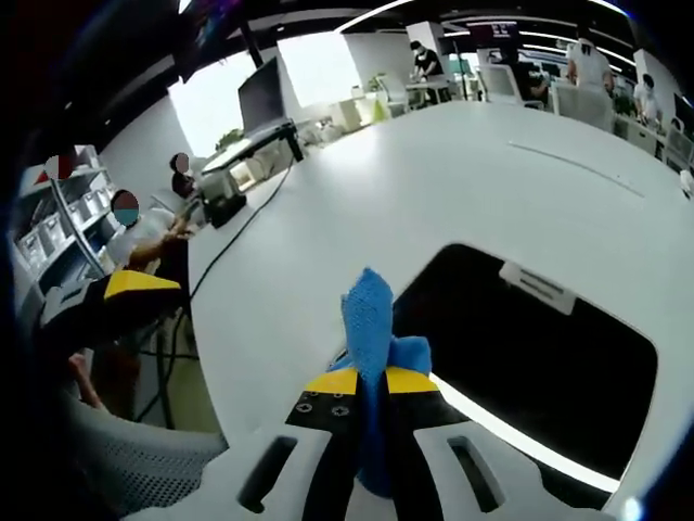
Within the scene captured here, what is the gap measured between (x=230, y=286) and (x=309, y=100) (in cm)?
491.1

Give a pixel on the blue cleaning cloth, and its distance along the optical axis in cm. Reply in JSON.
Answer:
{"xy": [371, 326], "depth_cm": 11.2}

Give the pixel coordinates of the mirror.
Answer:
[531, 353]

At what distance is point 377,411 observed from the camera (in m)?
0.082

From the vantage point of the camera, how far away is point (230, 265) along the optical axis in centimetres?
28.4

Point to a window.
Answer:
(315, 66)

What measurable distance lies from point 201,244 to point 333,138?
428.7cm

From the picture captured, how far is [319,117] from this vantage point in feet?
12.987

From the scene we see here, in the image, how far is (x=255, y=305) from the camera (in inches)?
8.37

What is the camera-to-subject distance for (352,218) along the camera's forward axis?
27.0 centimetres

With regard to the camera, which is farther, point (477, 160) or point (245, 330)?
point (477, 160)

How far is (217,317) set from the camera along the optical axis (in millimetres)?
218

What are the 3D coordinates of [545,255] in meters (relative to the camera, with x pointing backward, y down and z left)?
(-0.153, -0.009, -0.162)

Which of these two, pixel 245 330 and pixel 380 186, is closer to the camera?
pixel 245 330

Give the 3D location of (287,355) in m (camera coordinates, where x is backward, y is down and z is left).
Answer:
(-0.163, 0.070, 0.058)

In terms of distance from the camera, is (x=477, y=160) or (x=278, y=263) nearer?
(x=278, y=263)

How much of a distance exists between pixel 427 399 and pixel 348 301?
0.067 m

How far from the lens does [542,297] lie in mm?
126

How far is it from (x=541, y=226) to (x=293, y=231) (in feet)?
0.964

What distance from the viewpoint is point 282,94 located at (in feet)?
1.660
